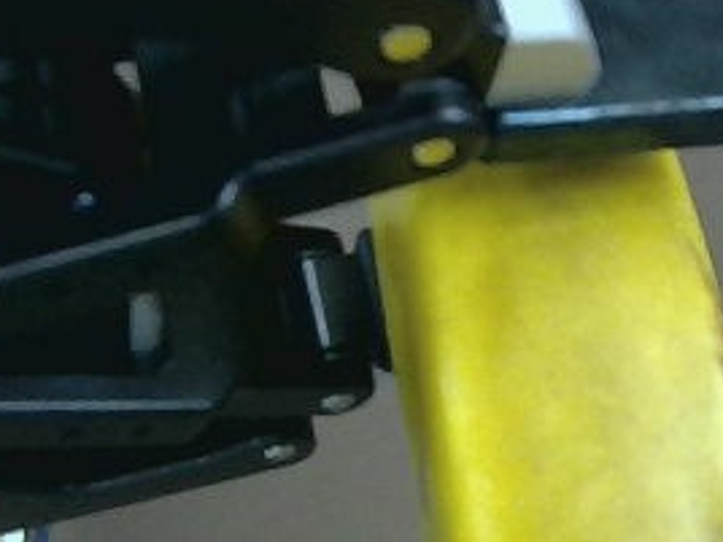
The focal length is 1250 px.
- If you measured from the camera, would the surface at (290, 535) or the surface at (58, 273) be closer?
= surface at (58, 273)
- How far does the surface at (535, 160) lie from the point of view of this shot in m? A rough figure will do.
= 0.14
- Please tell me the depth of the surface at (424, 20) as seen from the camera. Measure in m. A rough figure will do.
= 0.12
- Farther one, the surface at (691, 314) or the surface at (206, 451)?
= surface at (206, 451)
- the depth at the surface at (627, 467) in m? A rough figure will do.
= 0.14
